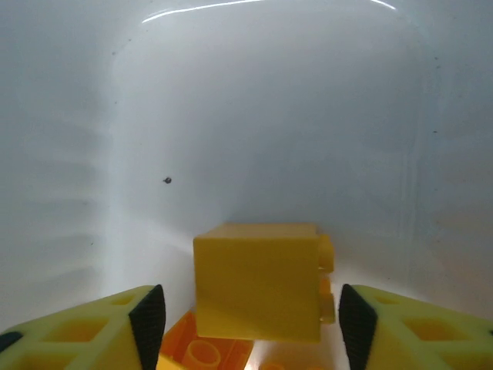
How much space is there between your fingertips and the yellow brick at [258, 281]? approximately 0.7 cm
